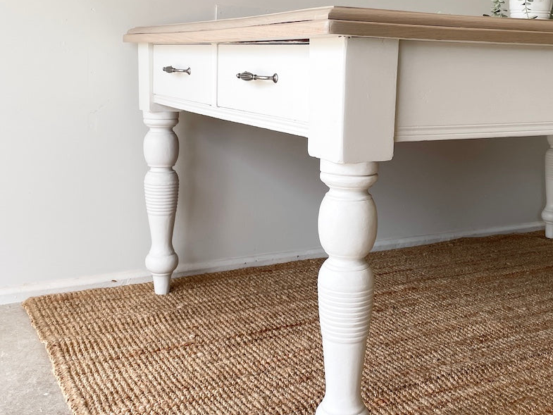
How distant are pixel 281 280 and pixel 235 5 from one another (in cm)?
69

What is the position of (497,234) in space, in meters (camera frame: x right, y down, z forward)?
(0.71, 0.09, 2.29)

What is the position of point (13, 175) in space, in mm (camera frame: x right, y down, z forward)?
(-585, -72, 1626)

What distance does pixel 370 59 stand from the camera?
34.1 inches

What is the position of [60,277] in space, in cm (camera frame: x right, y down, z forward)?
(-50, 16, 172)

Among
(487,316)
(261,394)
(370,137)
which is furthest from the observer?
(487,316)

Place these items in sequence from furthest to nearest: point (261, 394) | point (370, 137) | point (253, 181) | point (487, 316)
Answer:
point (253, 181) → point (487, 316) → point (261, 394) → point (370, 137)

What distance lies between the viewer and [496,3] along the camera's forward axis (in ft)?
4.56

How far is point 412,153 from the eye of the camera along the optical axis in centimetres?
209

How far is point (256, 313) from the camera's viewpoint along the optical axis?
5.17 ft

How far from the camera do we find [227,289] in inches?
68.0

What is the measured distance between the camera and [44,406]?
3.94 ft

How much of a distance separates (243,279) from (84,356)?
0.52 metres

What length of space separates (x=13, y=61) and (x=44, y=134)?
0.17 meters

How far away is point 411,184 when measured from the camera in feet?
6.90

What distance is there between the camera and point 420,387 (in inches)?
48.8

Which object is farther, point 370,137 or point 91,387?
point 91,387

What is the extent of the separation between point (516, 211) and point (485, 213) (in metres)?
0.14

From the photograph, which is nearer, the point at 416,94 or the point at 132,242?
the point at 416,94

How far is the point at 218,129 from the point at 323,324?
0.95 meters

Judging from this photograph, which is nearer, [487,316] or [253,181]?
[487,316]

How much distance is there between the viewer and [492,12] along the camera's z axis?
1.39 metres

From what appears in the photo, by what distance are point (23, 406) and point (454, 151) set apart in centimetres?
143
